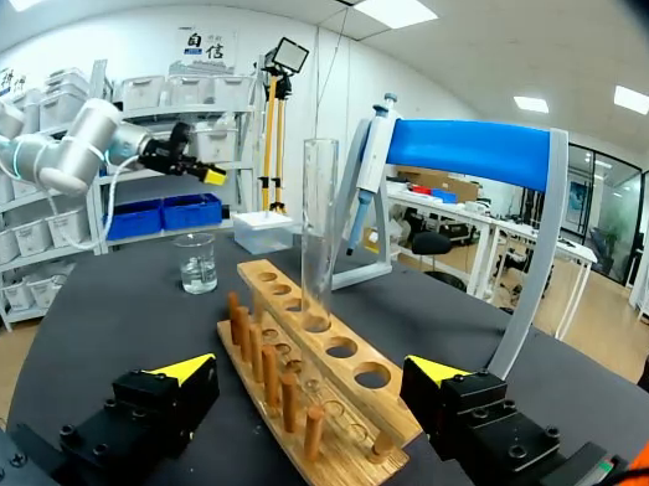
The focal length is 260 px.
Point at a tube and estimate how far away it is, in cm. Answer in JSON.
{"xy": [322, 151], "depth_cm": 13.2}
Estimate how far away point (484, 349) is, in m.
0.271
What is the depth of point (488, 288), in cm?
204.7
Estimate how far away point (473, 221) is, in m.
1.529
